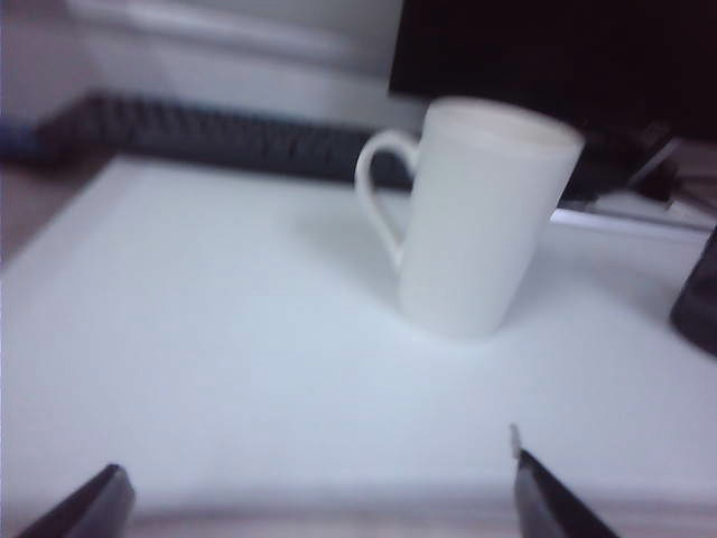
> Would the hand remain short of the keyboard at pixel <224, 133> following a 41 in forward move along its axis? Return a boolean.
false
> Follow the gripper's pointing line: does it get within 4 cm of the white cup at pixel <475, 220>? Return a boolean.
false
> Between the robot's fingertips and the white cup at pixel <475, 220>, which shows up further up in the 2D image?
The white cup at pixel <475, 220> is further up in the 2D image.
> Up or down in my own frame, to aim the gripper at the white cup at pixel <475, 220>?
Move down.
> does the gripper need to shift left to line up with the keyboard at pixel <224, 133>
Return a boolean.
true
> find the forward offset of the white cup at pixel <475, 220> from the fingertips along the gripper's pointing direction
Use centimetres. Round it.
18 cm along the approach axis.
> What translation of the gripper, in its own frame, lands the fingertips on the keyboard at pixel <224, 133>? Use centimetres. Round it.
It's 13 cm to the left, 4 cm down and 42 cm forward in the gripper's frame.
